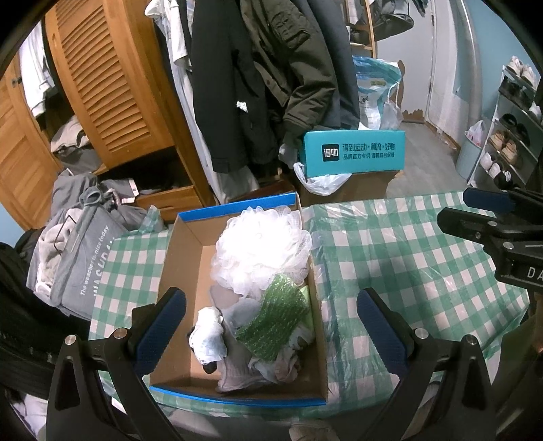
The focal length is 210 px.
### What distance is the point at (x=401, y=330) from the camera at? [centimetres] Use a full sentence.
From the lens, the point at (x=401, y=330) is about 6.5 cm away.

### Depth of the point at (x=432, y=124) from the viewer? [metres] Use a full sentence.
Seen from the camera, the point at (x=432, y=124) lies at a depth of 1.274 m.

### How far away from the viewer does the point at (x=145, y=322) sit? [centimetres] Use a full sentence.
Measured from the camera, the point at (x=145, y=322) is 7.1 cm away.

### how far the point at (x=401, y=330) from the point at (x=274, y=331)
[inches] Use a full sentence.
The vector from the point at (x=401, y=330) to the point at (x=274, y=331) has a length of 7.9 in.

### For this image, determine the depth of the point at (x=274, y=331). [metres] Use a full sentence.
The point at (x=274, y=331) appears at a camera distance of 0.238 m.

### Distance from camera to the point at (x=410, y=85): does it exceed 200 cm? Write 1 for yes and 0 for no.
0

